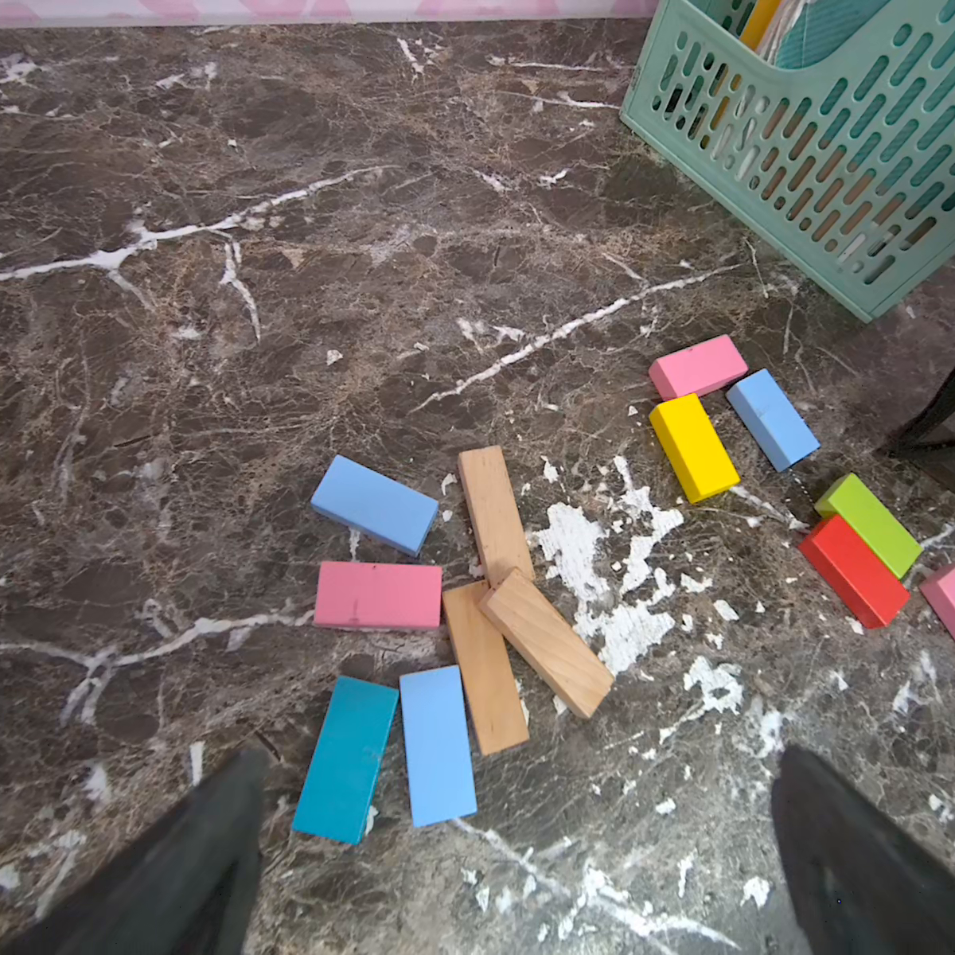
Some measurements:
The distance from the fingertips to the green brick @ <867, 525> is 31.9 cm.
The distance from the fingertips to the pink brick @ <695, 365> is 30.6 cm.
The teal brick @ <346, 755> lies roughly 17.9 cm from the fingertips.
Right now, the yellow brick @ <692, 446> is 26.3 cm from the gripper tips.
Checking the red brick @ <850, 571> against the light blue brick @ <437, 743>, the one nearer my gripper is the light blue brick.
